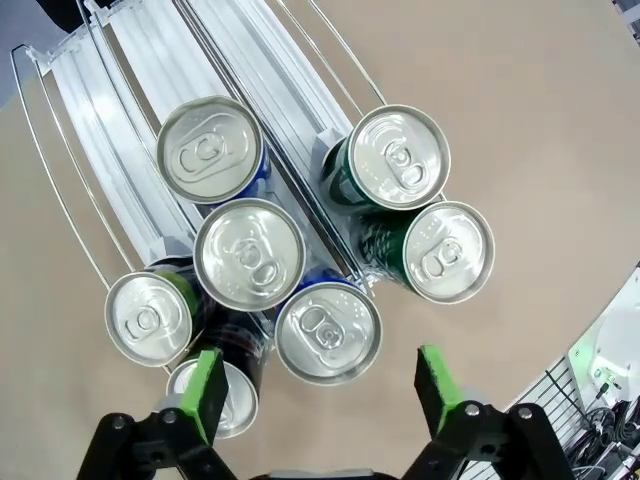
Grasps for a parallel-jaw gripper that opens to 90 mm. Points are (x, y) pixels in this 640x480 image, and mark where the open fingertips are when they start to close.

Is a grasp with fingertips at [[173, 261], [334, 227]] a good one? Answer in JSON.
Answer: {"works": true}

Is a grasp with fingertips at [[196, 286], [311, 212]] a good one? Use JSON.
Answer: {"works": true}

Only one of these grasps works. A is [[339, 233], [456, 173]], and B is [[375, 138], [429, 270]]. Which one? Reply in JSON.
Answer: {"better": "A", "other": "too_narrow"}

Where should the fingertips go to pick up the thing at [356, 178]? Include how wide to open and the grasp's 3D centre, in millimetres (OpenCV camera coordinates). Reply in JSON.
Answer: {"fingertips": [[357, 236], [450, 182]], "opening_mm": 64, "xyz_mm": [47, -19, 197]}

